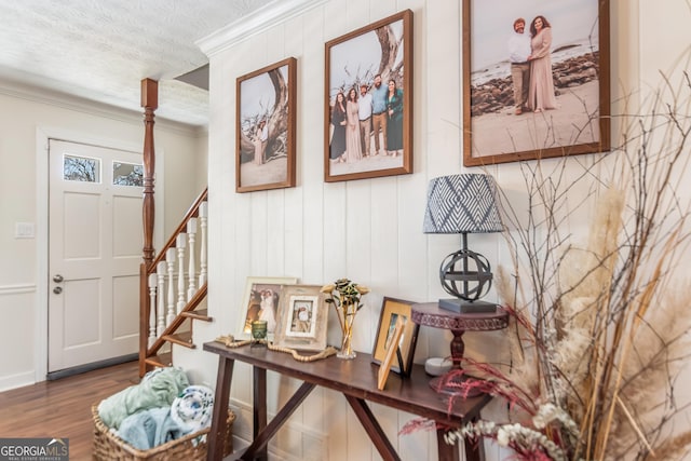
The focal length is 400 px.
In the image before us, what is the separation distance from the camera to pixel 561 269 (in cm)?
100

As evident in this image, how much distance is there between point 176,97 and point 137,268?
66.4 inches

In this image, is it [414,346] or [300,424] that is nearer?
[414,346]

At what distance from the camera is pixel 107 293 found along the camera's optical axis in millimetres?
3645

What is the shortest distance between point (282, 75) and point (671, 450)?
2.00 meters

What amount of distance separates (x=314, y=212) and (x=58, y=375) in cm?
293

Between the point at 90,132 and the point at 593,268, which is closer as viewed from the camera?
the point at 593,268

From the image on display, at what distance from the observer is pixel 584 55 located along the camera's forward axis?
1211 mm

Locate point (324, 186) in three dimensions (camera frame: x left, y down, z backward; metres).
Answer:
(0.10, -0.21, -1.87)

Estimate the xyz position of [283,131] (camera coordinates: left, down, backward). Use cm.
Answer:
(32, -50, -201)

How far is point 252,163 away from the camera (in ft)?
7.07

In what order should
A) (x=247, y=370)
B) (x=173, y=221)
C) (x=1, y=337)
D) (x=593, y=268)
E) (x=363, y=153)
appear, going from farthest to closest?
(x=173, y=221)
(x=1, y=337)
(x=247, y=370)
(x=363, y=153)
(x=593, y=268)

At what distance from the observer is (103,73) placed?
9.51ft

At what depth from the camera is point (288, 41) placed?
2.04m

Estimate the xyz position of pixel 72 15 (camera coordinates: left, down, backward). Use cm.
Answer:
(146, -115, -212)

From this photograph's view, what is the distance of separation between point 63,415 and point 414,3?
319 cm

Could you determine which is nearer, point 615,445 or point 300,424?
point 615,445

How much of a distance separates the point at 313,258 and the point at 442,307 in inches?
30.2

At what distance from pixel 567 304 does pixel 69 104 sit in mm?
4005

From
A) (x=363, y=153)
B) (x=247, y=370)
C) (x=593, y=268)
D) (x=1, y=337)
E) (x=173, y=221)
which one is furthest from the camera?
(x=173, y=221)

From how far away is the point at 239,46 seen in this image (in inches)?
89.7

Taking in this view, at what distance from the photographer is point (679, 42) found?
1.10m

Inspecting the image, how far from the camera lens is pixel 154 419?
1993 mm
